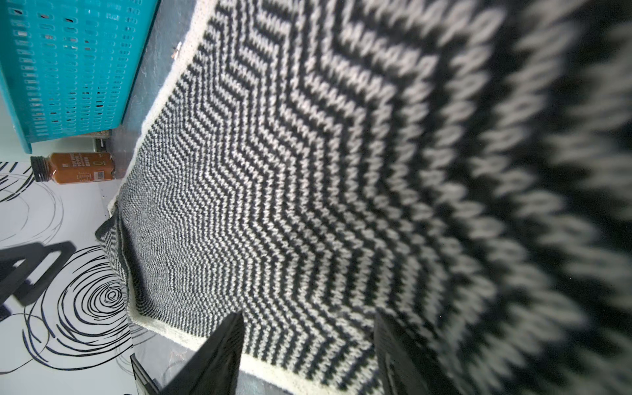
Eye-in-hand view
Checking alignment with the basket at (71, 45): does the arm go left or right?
Left, that's it.
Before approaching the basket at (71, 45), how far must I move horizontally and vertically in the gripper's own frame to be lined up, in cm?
It's 21.8 cm to the left and 11.3 cm up.
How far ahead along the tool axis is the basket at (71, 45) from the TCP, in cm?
That'd be 17.0 cm.
